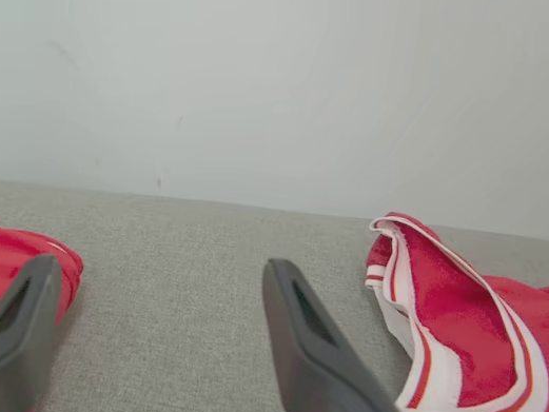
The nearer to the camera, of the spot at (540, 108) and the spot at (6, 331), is the spot at (6, 331).
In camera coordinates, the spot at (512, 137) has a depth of 675 mm.
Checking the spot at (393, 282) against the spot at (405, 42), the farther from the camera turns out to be the spot at (405, 42).
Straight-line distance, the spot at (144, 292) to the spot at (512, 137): 528 mm.
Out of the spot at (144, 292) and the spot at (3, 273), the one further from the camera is the spot at (144, 292).
